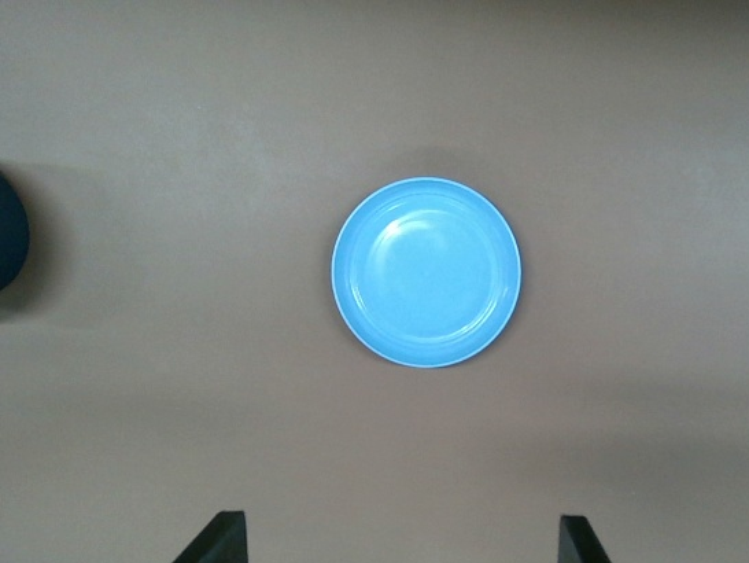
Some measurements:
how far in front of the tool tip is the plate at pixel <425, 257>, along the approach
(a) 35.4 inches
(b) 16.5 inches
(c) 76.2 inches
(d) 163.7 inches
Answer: b
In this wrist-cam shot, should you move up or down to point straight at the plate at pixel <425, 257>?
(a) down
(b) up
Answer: b
